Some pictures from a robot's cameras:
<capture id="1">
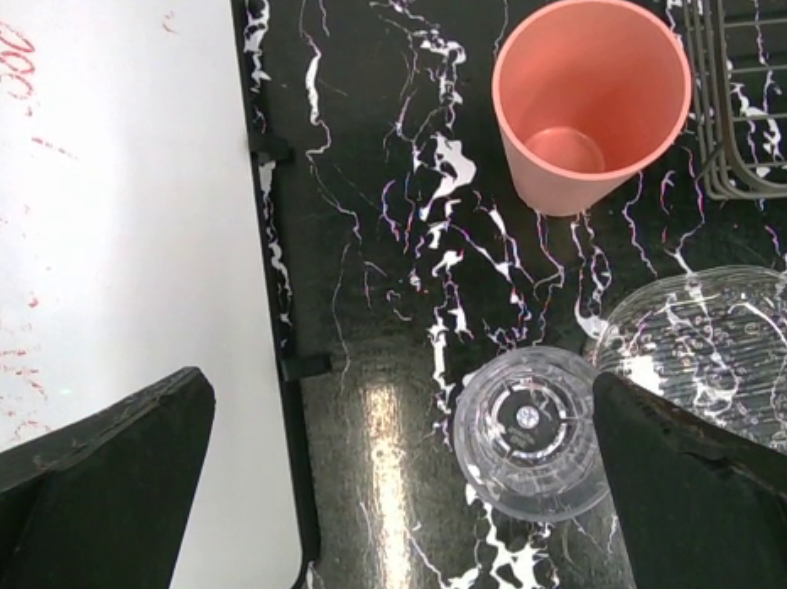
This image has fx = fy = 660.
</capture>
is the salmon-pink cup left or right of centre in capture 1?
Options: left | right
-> right
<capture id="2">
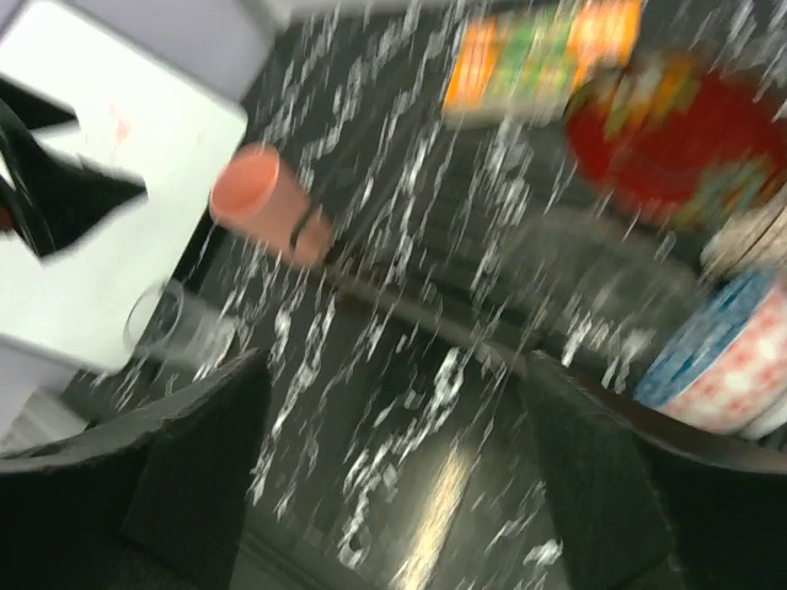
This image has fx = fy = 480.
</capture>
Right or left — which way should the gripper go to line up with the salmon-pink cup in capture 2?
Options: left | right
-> left
